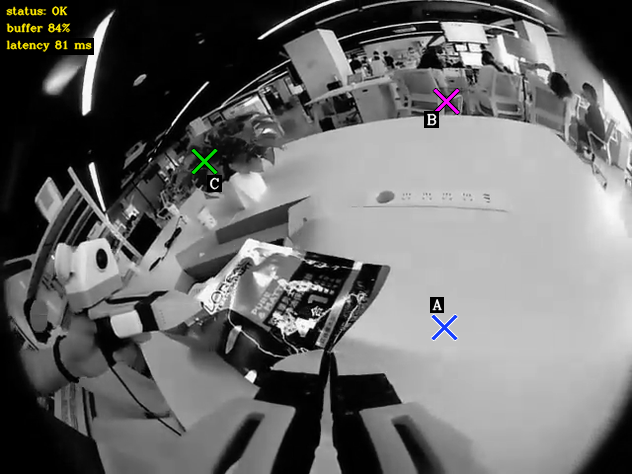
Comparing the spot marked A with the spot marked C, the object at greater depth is the spot marked C.
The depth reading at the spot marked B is 144 centimetres.
